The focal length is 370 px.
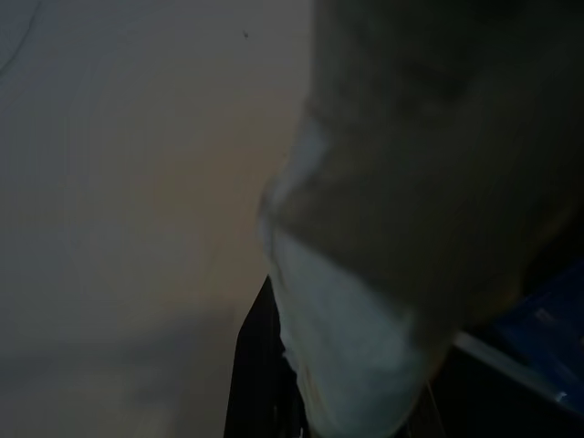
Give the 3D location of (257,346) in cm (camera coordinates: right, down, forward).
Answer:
(-0.7, 2.4, 6.8)

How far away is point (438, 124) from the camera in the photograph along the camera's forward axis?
7.8 cm

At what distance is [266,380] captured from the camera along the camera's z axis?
65 mm

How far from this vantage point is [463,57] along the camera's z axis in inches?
3.25

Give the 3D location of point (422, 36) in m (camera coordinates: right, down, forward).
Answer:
(0.030, -0.042, 0.087)

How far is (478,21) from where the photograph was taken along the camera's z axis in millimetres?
83

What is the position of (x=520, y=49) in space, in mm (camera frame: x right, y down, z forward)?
(49, -37, 80)

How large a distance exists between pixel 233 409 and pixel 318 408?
17 millimetres

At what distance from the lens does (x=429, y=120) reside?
0.079 meters

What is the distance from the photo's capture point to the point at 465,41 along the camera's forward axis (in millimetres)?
83

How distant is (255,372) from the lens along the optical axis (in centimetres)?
6.5

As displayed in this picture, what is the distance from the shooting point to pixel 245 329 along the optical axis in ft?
0.228

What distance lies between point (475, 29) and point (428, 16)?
0.037 feet

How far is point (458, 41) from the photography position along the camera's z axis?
83mm
